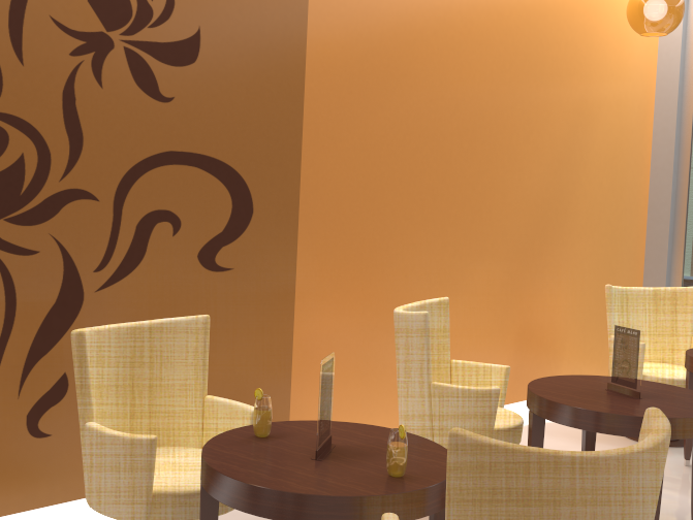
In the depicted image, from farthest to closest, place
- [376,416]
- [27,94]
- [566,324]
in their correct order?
[566,324], [376,416], [27,94]

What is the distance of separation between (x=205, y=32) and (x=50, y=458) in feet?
7.05

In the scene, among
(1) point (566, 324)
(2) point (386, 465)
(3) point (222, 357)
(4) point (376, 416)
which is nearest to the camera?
(2) point (386, 465)

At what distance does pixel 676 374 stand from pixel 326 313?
2517 mm

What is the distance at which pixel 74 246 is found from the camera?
4078 mm

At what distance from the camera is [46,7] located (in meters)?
3.87

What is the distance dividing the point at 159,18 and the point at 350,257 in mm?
1804

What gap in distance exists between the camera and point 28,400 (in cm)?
399

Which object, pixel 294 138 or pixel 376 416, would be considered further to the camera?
pixel 376 416

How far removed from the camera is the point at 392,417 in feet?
18.9

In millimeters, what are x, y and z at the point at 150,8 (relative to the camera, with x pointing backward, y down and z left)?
(-4239, -1181, 922)

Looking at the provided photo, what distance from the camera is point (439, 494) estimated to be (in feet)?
9.56

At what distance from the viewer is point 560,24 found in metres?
6.70

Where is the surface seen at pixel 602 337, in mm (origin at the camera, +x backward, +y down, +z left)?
(-7515, 628, -2069)

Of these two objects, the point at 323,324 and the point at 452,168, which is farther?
the point at 452,168

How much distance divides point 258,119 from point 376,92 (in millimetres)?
922

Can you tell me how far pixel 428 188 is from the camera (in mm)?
5796

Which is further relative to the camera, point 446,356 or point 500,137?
point 500,137

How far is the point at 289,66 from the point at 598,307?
3726 mm

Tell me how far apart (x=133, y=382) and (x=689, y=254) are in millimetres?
5440

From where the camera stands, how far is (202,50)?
4475 mm

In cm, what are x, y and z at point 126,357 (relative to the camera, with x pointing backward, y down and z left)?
(-379, 41, 91)

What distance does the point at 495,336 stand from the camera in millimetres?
6451
